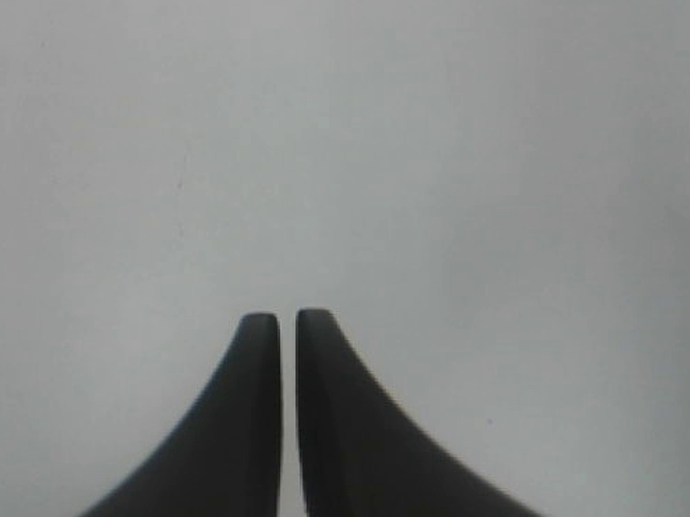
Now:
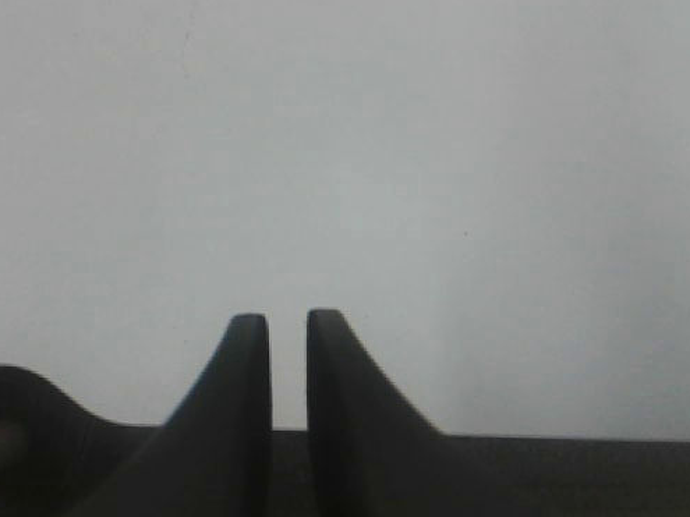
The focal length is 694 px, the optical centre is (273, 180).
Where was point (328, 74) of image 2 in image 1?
[341, 251]
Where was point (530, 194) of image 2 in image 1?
[558, 401]
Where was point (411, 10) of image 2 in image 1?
[434, 175]
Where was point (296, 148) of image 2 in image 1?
hidden
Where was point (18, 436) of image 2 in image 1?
out of view
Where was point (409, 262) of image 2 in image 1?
hidden
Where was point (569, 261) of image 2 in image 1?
[595, 478]
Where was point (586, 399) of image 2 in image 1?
out of view
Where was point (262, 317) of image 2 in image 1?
on the gripper
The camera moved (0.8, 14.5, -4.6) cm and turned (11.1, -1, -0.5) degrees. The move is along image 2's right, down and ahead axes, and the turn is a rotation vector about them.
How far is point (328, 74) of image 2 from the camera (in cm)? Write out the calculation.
Match in image 1: (341, 251)
Lens distortion: small
Without the rotation = (341, 251) rotated by (-11.1, 1, 0.5) degrees = (355, 392)
Parallax in y = 392 − 74 = 318 px
Pixels from centre = 392 − 180 = 212 px
Depth = (focal length × move down − pixels from centre × move ahead) ÷ parallax = (694 × 14.5 − 212 × (-4.6)) ÷ 318 = (10063 − (-975.2)) ÷ 318 = 11038.2 ÷ 318 = 34.7 cm
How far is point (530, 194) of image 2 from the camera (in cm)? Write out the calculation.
Match in image 1: (558, 401)
Lens distortion: small
Without the rotation = (558, 401) rotated by (-11.1, 1, 0.5) degrees = (595, 566)
Parallax in y = 566 − 194 = 372 px
Pixels from centre = 566 − 180 = 386 px
Depth = (focal length × move down − pixels from centre × move ahead) ÷ parallax = (694 × 14.5 − 386 × (-4.6)) ÷ 372 = (10063 − (-1775.6)) ÷ 372 = 11838.6 ÷ 372 = 31.8 cm
